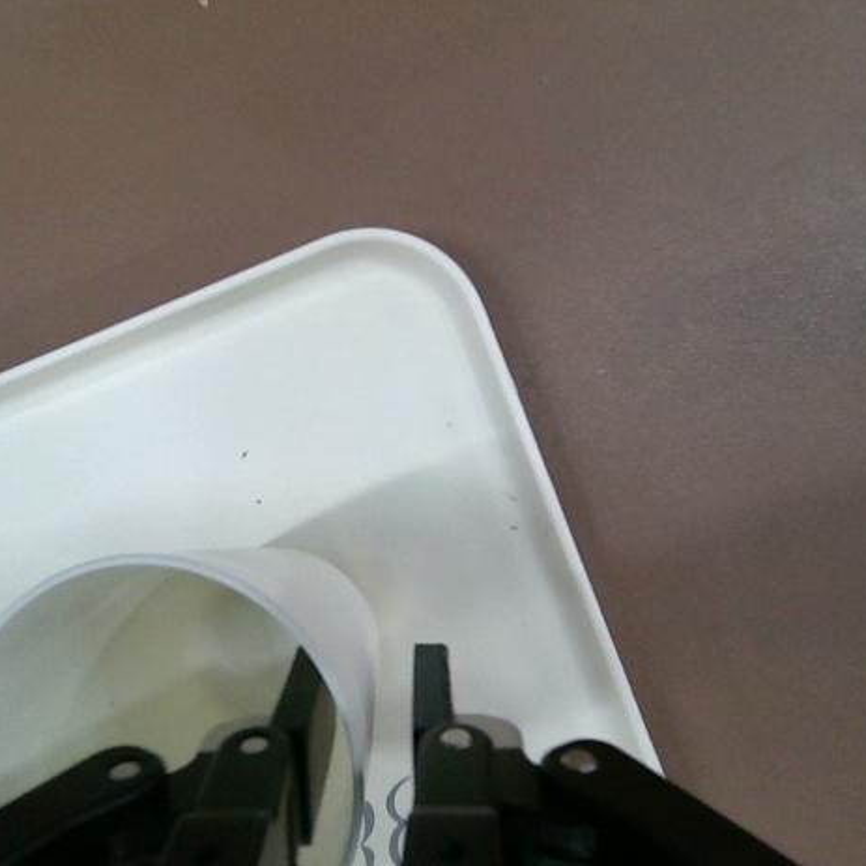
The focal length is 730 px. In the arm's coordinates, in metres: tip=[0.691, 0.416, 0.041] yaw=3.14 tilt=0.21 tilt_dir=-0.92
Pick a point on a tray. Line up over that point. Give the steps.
Tray: at (320, 403)
Where the gripper would land: (370, 683)
Offset right in the image ≈ -0.019 m
Offset up in the image ≈ 0.067 m
Image right, in the arm's axes = (cos(yaw), sin(yaw)) = (cos(3.14), sin(3.14)) = (-1.000, 0.002)
Image up, in the arm's axes = (-sin(yaw), cos(yaw)) = (-0.002, -1.000)
Move = offset right · image right + offset up · image up = -0.019 · (-1.000, 0.002) + 0.067 · (-0.002, -1.000) = (0.019, -0.067) m
Target = tip + move = (0.691, 0.416) + (0.019, -0.067) = (0.710, 0.349) m
Length of the move = √(0.019² + (-0.067)²) = 0.070 m
Lined up before moving (within 0.02 m)? 0.070 ≥ 0.02, so no
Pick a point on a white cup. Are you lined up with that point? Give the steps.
White cup: at (148, 651)
Where the gripper would land: (370, 683)
Offset right in the image ≈ -0.063 m
Offset up in the image ≈ 0.001 m
Image right, in the arm's axes = (cos(yaw), sin(yaw)) = (cos(3.14), sin(3.14)) = (-1.000, 0.002)
Image up, in the arm's axes = (-sin(yaw), cos(yaw)) = (-0.002, -1.000)
Move = offset right · image right + offset up · image up = -0.063 · (-1.000, 0.002) + 0.001 · (-0.002, -1.000) = (0.063, -0.001) m
Target = tip + move = (0.691, 0.416) + (0.063, -0.001) = (0.754, 0.415) m
Length of the move = √(0.063² + (-0.001)²) = 0.063 m
Lined up (within 0.02 m)? 0.063 ≥ 0.02, so no
